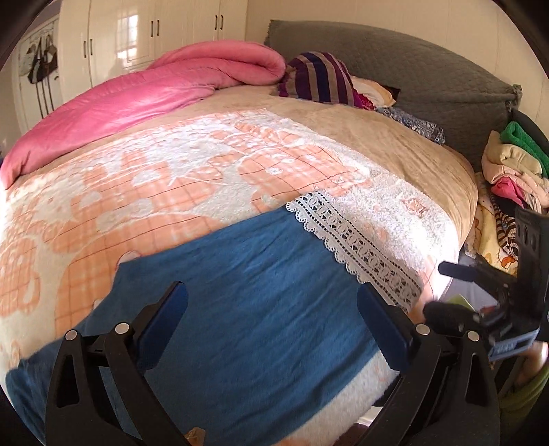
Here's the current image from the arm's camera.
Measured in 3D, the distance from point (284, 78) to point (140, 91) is 72.7 centimetres.
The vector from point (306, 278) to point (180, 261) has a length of 13.5 centimetres.
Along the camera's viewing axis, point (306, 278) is 21.5 centimetres out.
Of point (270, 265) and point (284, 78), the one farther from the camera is point (284, 78).
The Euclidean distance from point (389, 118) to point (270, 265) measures 102.9 centimetres.
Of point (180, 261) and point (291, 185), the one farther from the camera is point (291, 185).
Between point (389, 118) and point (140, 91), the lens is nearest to point (140, 91).
